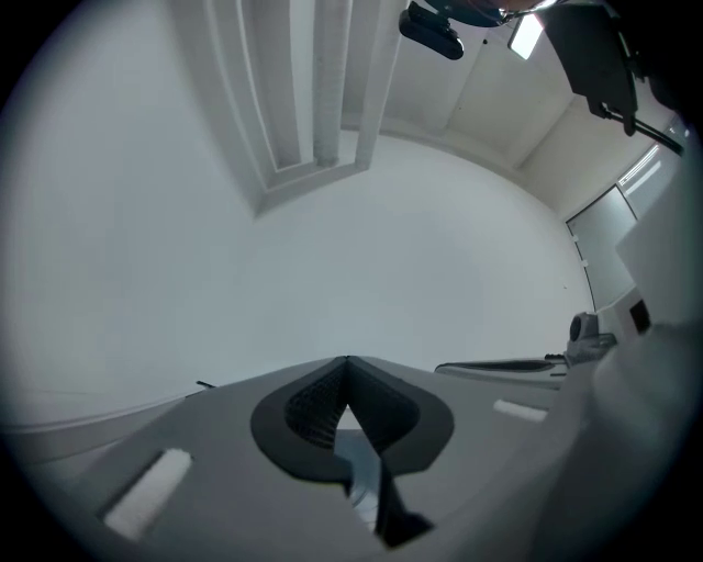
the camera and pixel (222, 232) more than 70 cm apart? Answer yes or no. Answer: no
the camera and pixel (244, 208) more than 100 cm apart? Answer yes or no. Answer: no
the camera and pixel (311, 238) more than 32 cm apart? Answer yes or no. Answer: yes
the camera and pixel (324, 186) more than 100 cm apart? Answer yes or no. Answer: no
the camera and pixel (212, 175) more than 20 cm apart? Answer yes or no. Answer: yes
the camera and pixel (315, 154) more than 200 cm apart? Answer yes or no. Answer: no
